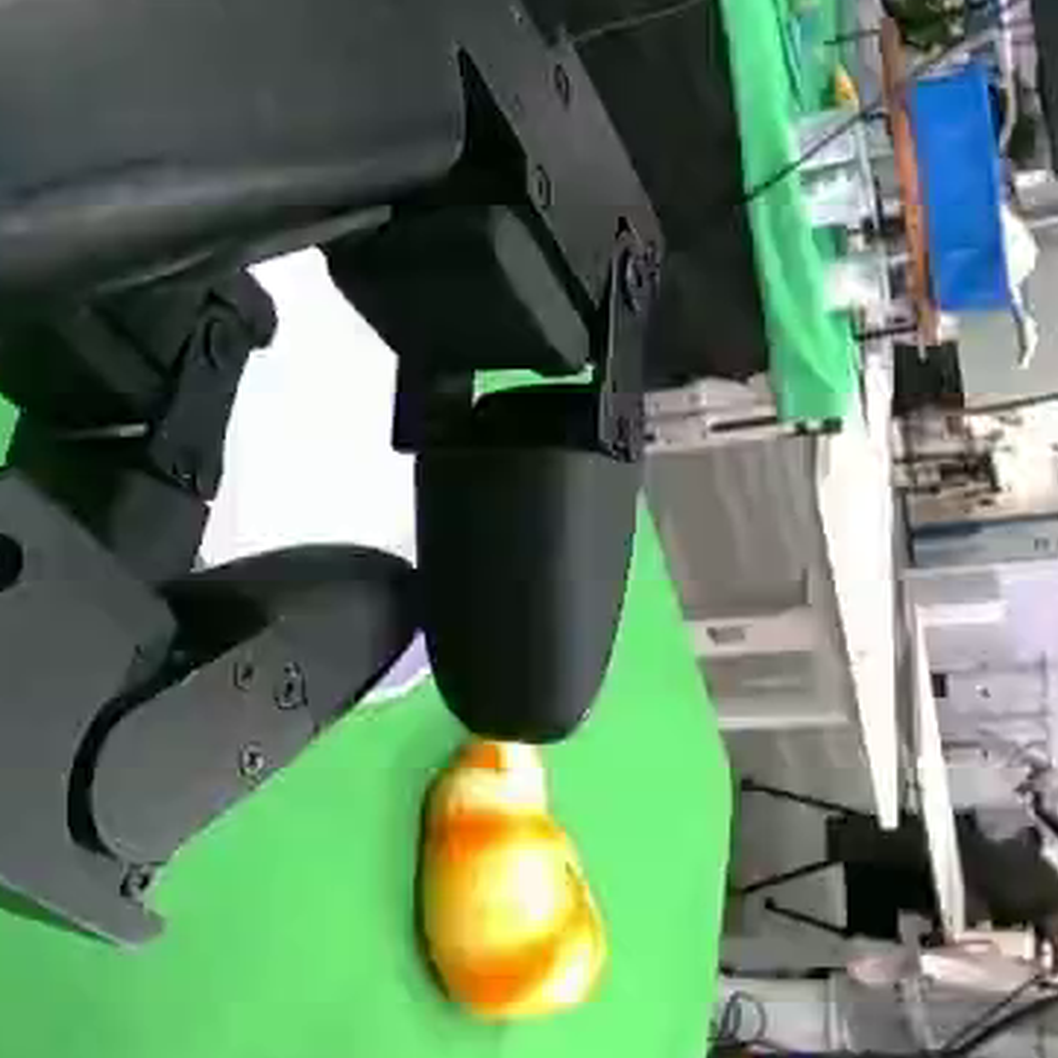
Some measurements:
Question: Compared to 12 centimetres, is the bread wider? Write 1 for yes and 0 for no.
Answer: 0

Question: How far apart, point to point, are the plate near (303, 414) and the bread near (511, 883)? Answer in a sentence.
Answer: Between the plate and the bread, the distance is 17.0 centimetres.

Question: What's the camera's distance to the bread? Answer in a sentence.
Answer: The estimated depth of the bread from the camera is 38.5 centimetres.

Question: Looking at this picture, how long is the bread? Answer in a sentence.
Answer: The actual length of the bread is close to 9.0 centimetres.

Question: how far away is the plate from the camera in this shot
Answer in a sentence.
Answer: The camera sees the plate at a depth of 35.8 centimetres.

